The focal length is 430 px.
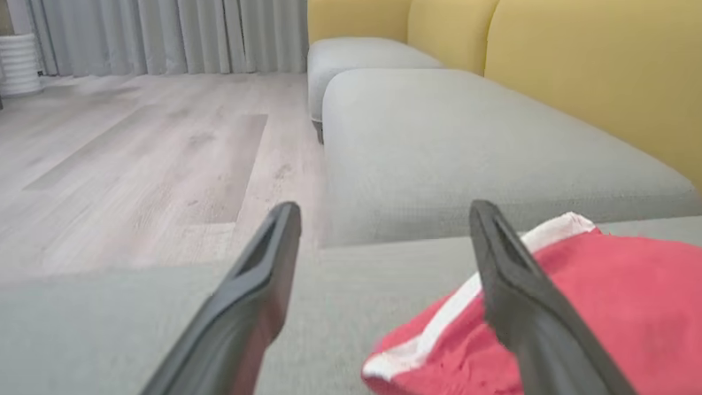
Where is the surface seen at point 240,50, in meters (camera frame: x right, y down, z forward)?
(-0.865, -1.153, 3.413)

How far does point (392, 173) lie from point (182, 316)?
38.9cm

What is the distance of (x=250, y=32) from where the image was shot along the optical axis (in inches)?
132.43

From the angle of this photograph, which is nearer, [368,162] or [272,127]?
[368,162]

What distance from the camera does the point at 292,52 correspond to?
11.338 feet

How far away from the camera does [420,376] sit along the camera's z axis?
214mm

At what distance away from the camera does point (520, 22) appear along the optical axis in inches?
50.90

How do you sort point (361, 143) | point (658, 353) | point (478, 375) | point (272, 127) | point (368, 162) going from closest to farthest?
point (478, 375), point (658, 353), point (368, 162), point (361, 143), point (272, 127)

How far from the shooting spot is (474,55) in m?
1.62

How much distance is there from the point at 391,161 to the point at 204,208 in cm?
79.8

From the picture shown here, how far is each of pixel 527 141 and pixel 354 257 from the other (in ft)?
1.53

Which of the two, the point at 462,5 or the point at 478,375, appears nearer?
the point at 478,375

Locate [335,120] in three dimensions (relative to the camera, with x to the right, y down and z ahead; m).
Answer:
(-0.040, -0.198, 1.101)

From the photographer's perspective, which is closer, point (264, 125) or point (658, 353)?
point (658, 353)

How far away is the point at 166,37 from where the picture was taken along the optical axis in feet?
10.89

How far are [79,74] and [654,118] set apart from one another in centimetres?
377.7

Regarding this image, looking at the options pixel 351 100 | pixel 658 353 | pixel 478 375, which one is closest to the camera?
pixel 478 375

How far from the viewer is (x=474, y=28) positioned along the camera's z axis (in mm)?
1595

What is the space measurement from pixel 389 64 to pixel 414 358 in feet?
5.17

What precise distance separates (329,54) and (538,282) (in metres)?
2.02

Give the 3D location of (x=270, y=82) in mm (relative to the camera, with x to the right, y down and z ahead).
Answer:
(-561, -806, 3048)

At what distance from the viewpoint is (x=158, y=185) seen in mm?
1470

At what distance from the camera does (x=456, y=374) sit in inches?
8.23
